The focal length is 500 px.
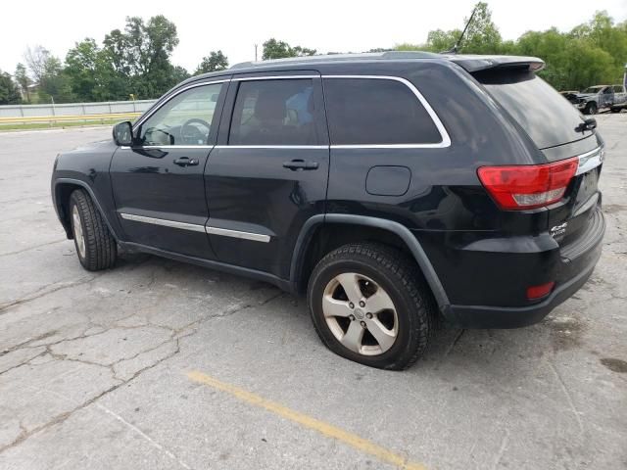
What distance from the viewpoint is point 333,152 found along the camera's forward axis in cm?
302

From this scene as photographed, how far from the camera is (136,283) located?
4.64 metres

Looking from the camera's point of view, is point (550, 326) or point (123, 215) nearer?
point (550, 326)

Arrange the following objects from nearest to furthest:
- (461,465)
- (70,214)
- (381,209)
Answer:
1. (461,465)
2. (381,209)
3. (70,214)

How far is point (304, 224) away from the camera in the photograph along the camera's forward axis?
3.15 metres

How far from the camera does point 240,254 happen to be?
11.9 ft

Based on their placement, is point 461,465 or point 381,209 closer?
point 461,465

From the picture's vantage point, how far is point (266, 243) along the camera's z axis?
134 inches

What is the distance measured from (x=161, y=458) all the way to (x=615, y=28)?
77973 millimetres

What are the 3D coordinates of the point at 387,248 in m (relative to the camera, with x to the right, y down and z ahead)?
(0.44, 0.08, 2.98)

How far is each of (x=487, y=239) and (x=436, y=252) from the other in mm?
273

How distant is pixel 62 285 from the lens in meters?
4.64

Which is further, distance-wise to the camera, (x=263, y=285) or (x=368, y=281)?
(x=263, y=285)

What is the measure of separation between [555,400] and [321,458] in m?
1.34

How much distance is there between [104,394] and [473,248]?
2224 millimetres

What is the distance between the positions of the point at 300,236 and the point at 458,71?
1.33 metres

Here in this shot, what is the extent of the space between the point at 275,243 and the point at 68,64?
88.3m

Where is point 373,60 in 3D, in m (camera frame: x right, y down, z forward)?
(0.36, -1.05, 3.02)

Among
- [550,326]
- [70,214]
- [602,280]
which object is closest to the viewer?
[550,326]

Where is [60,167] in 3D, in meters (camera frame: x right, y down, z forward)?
(-2.45, -0.65, 4.86)

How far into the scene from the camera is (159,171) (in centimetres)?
397

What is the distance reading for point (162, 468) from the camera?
2.32m

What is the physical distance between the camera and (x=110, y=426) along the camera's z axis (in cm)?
262
